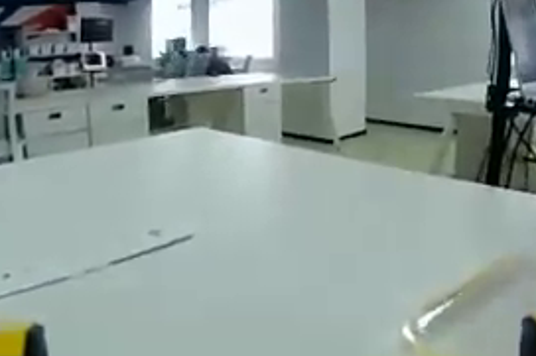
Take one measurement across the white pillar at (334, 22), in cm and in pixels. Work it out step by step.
Actual size ≈ 97.6 cm
Edges: (278, 22), (365, 22)
Size in the image = 365 - 278 = 87 px
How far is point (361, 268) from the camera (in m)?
0.415
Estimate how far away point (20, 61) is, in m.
4.538
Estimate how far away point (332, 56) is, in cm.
422.4
